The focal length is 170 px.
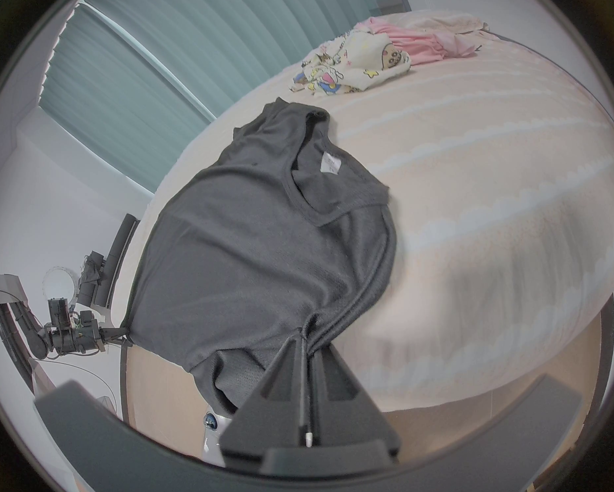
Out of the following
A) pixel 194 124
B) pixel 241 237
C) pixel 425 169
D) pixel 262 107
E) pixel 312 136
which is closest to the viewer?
pixel 425 169

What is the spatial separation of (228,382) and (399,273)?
5.78 inches

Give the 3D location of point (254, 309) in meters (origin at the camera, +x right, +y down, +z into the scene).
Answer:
(-0.040, 0.049, 0.124)

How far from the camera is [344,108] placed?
0.682 feet

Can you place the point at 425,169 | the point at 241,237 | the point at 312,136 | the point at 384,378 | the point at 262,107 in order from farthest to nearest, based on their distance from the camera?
the point at 262,107, the point at 312,136, the point at 241,237, the point at 425,169, the point at 384,378

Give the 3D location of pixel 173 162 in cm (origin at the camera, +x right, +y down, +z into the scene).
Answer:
(-160.3, -100.4, 158.9)

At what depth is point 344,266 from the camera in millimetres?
108

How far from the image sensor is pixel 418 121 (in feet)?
0.451

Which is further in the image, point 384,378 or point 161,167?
point 161,167

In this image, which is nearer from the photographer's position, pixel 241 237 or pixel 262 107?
pixel 241 237

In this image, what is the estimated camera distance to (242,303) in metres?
0.133

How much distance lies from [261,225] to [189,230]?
16.7 cm

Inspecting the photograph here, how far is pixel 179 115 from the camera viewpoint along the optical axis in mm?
1146

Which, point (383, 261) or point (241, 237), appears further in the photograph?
point (241, 237)

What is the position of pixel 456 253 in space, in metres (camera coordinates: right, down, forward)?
(0.091, 0.005, 0.084)

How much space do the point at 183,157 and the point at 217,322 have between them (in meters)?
1.211

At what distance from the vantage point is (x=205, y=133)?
86.1cm

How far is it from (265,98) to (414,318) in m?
0.733

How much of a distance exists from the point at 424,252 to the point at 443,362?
0.066 m

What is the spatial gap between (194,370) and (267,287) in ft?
0.414

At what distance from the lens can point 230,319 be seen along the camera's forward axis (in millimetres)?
131

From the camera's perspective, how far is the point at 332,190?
137 mm

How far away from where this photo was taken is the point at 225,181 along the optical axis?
25.6cm
